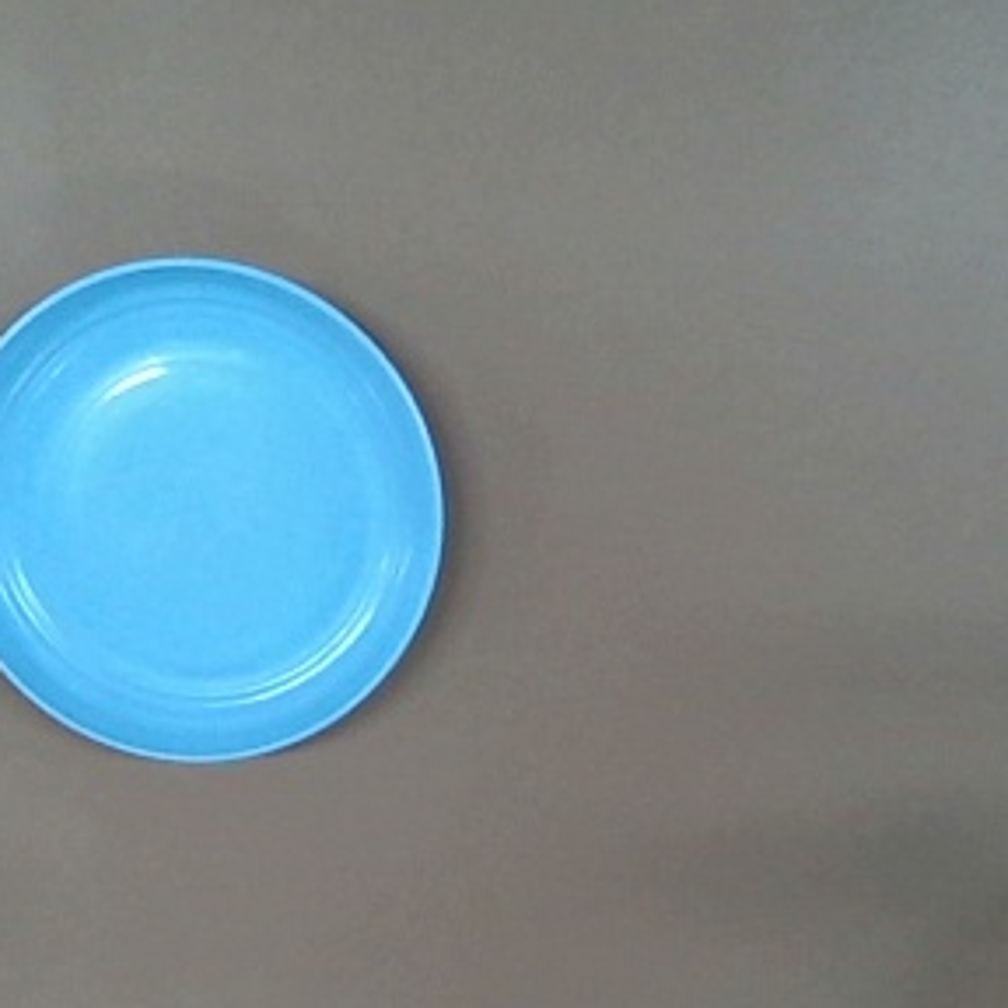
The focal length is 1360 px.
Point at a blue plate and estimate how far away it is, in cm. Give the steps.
Position in the image: (194, 516)
Endpoints: (192, 260), (192, 761)
Size in pixels = 761 − 260 = 501 px
Real size ≈ 20.0 cm
Distance = focal length × real size ÷ size in pixels = 1360 × 20.0 ÷ 501 = 54.3 cm
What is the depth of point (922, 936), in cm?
60.5
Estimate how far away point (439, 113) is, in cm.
52.0
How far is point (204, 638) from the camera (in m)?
0.564
